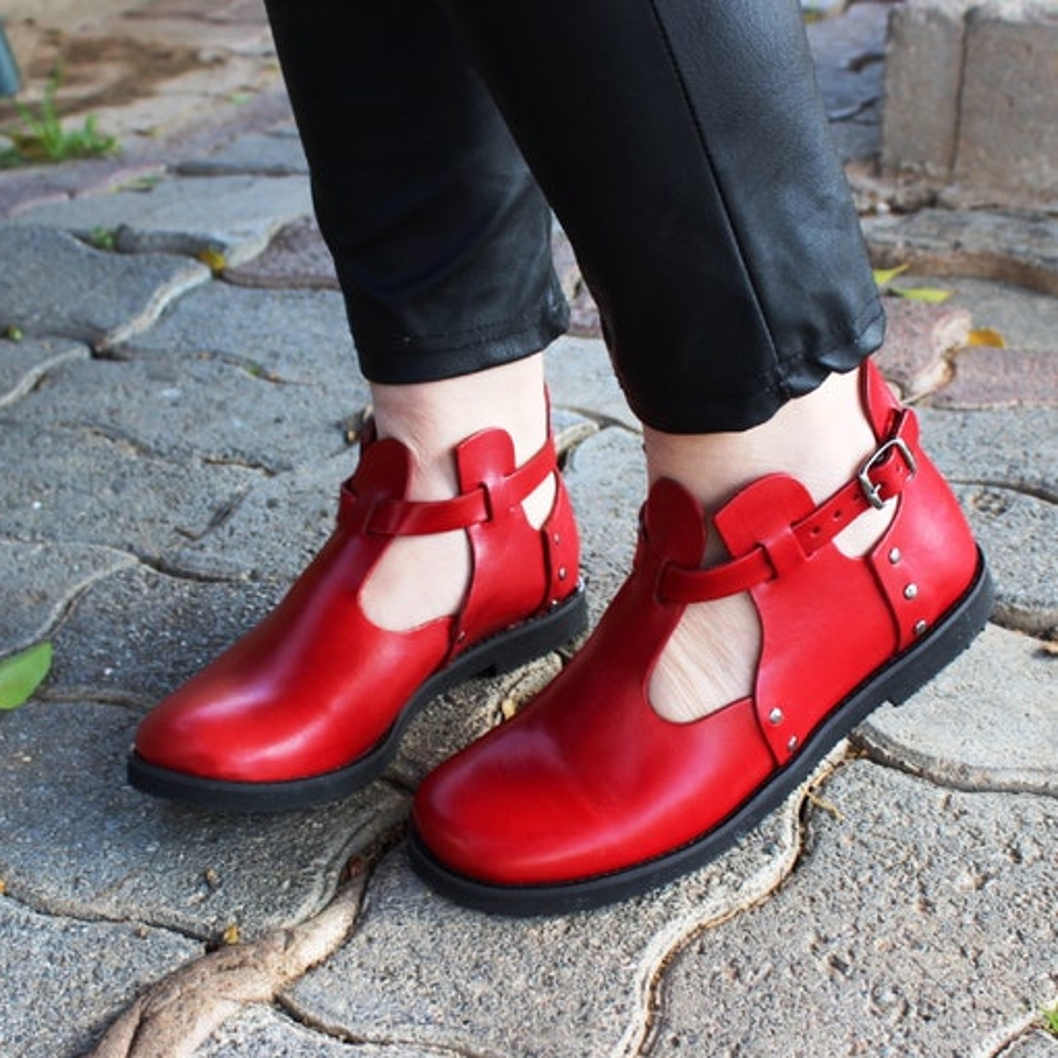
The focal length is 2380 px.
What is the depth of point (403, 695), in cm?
95.1
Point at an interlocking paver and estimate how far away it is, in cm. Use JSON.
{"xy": [185, 214], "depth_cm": 162.2}
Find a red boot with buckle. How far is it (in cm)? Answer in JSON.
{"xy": [735, 758], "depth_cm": 87.9}
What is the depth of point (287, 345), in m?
1.402
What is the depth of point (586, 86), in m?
0.766
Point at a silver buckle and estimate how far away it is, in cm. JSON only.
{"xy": [878, 459], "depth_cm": 87.3}
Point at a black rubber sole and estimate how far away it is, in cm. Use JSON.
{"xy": [754, 810], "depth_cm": 88.9}
